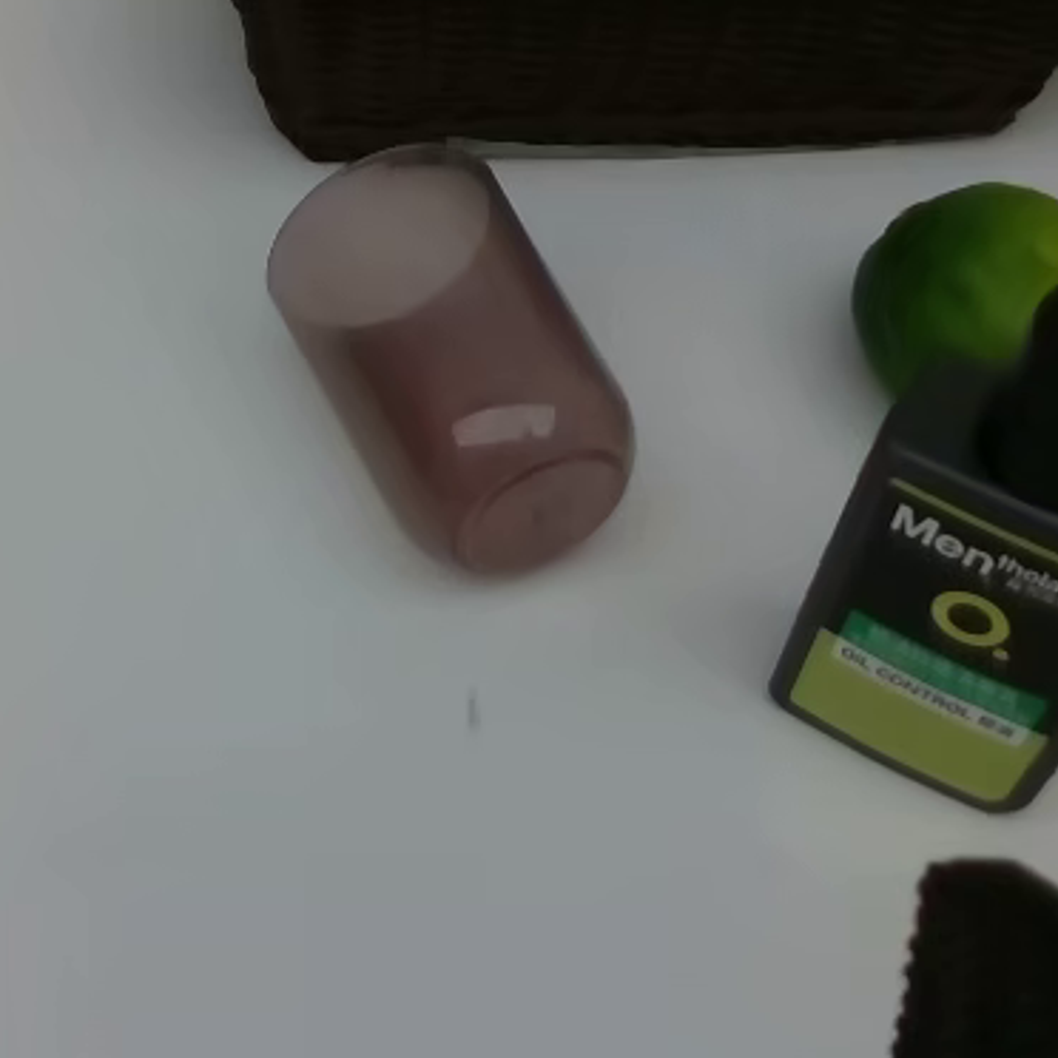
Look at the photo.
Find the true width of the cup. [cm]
5.5
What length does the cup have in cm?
11.3
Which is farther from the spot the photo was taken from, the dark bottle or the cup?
cup
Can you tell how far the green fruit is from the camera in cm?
44.2
